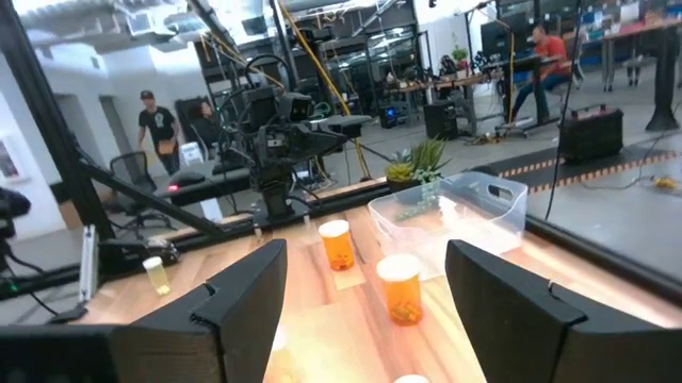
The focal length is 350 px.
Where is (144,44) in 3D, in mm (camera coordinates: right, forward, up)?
(-2553, 4512, 1976)

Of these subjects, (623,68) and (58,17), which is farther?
(623,68)

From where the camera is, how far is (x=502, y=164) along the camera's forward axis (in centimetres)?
359.7

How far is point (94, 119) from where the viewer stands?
4.482m

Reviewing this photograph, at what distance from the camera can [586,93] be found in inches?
193.18

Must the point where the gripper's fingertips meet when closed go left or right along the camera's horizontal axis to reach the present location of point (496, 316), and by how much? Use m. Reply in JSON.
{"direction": "right", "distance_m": 0.026}

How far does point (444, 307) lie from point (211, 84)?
195.52 inches

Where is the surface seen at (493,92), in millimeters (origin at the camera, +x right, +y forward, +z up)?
(2223, 4904, 1456)

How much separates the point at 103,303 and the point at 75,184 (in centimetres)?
23.6

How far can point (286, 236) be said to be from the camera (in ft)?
2.288

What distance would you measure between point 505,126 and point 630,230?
2.962 m

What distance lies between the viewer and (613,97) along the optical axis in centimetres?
473.2

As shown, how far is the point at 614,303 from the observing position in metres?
0.344

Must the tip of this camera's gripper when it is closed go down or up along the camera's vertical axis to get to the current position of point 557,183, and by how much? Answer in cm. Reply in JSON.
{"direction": "up", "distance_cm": 10.5}

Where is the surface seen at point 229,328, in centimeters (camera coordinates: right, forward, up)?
(-2.0, 6.3, -2.5)

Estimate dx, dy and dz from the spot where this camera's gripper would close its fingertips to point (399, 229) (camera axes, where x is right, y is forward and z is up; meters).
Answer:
(0.066, 0.324, -0.026)

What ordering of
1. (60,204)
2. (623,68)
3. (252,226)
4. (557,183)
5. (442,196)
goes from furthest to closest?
(623,68) → (60,204) → (557,183) → (252,226) → (442,196)

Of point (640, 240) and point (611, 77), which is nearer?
point (640, 240)

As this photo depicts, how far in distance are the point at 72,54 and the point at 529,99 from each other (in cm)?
603.4

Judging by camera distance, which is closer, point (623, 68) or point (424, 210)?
point (424, 210)

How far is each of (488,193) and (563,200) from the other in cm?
247.2

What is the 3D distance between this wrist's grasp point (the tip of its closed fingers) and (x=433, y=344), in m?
0.281

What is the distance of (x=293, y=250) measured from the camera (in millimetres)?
623

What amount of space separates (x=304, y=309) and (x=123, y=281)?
424 millimetres

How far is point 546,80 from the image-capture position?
14.176 feet

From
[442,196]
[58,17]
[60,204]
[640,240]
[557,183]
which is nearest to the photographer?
[442,196]

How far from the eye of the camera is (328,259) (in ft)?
1.732
